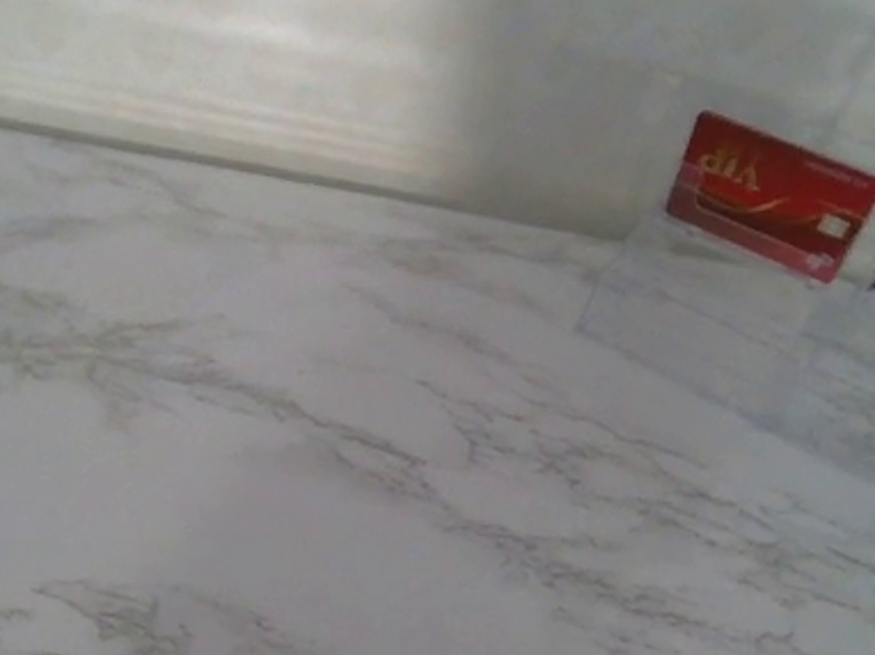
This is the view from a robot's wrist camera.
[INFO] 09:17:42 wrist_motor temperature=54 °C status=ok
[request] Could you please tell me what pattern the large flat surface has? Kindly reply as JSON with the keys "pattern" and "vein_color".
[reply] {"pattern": "marble-like veins", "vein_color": "grey"}
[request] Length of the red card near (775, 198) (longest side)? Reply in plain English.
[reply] The overall length of the red card near (775, 198) works out to 3.3 in.
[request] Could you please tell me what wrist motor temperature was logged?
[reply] The logged wrist motor temperature was 54 °C.
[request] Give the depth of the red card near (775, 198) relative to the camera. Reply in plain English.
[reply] Measured from the camera, the red card near (775, 198) is 16.0 in away.
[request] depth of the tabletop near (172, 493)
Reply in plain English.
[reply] Measured from the camera, the tabletop near (172, 493) is 12.3 in away.
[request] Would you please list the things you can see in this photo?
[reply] I can see a marble-patterned surface, a red card, a clear plastic holder and a pale upright surface behind them.
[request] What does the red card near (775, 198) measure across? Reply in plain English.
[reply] To fit around the red card near (775, 198), the fingers should spread 2.1 in.
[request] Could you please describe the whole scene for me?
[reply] A white surface with grey marble-like veins fills most of the view, with a pale upright surface behind it. At the upper right, a red card with gold lettering appears upside down, together with a clear plastic holder. The rest of the surface looks empty.
